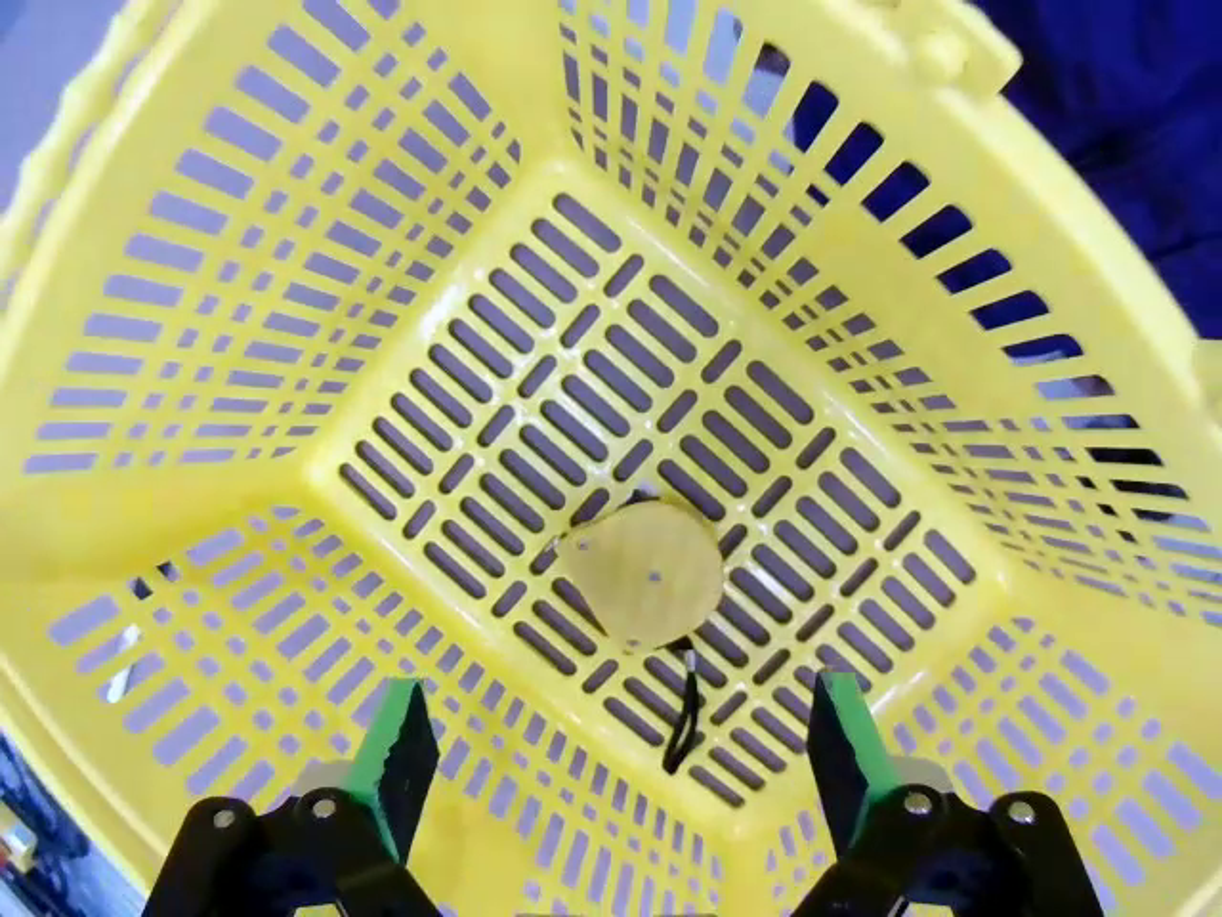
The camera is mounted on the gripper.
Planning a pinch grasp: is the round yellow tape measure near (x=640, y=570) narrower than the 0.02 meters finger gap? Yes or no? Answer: no
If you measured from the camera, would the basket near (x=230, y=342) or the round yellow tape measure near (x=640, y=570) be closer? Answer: basket
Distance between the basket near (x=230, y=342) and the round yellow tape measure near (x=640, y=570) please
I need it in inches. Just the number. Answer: 6.8
